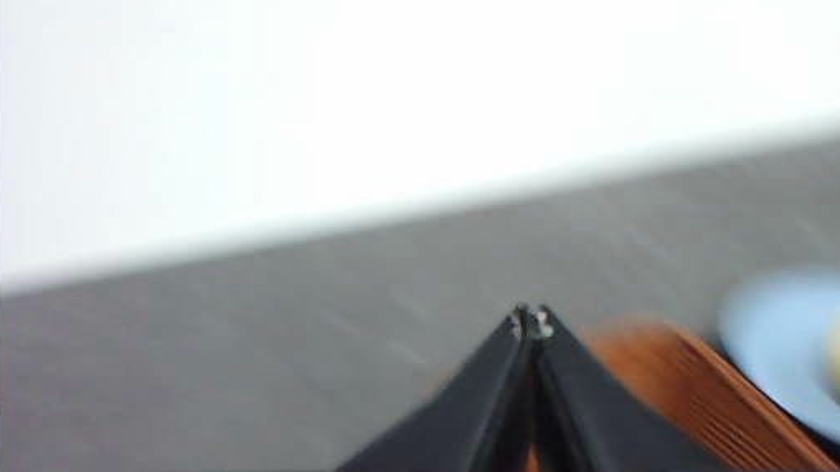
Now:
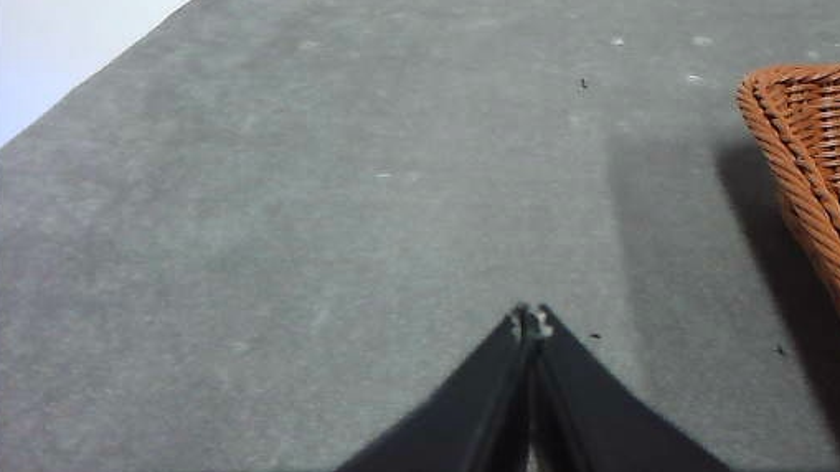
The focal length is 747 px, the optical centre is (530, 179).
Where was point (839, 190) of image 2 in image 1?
hidden
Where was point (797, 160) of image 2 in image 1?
out of view
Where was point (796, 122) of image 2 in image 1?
hidden
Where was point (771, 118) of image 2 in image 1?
hidden
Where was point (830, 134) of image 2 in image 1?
hidden
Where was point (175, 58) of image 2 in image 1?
out of view
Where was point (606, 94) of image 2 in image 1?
[329, 391]
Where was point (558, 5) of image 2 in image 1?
[275, 286]
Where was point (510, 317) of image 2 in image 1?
on the gripper
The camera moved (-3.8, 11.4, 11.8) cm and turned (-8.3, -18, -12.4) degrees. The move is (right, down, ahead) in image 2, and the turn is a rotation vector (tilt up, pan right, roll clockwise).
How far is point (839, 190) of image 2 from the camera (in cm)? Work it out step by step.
In image 1: hidden, so can't triangulate
Depth by eye: about 38.1 cm
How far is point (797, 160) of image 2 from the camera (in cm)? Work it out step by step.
In image 1: out of view, so can't triangulate
Depth by eye: about 30.2 cm
